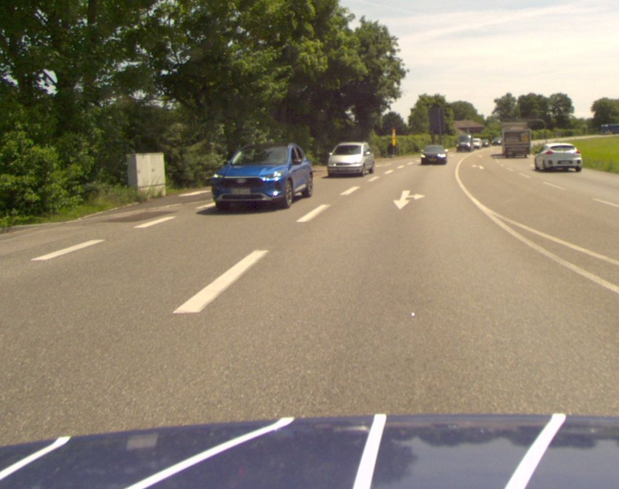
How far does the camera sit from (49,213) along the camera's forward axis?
1361 centimetres

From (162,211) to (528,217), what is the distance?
31.0 ft

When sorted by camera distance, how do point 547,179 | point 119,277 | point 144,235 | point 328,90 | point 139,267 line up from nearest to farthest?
point 119,277
point 139,267
point 144,235
point 547,179
point 328,90

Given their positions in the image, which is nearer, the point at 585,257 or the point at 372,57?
the point at 585,257

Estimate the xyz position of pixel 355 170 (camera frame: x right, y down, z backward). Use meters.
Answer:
(2.28, -3.50, -24.76)

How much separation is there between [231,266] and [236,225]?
427 centimetres

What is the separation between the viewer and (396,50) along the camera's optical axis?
147 ft

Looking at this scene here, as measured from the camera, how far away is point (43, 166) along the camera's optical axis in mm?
13451

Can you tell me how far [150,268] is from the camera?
8.13m

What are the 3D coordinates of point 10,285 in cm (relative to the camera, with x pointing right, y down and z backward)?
(-380, 47, -769)

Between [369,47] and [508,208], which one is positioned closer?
[508,208]

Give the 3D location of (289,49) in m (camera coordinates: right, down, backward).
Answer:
(-0.90, -9.59, -25.31)

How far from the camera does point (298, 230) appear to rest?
35.5 feet

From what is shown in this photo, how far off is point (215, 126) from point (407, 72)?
97.9 ft

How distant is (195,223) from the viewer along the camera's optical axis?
12.6 meters

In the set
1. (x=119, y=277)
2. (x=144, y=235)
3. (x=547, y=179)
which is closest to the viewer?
(x=119, y=277)

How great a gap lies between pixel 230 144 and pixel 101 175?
24.6ft

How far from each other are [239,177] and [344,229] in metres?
3.44

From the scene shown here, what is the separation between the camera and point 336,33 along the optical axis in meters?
27.5

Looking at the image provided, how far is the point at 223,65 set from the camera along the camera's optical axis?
63.7ft

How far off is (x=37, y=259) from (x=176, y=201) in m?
7.35

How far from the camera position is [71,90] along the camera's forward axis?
16.8 metres

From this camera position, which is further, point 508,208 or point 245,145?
point 245,145
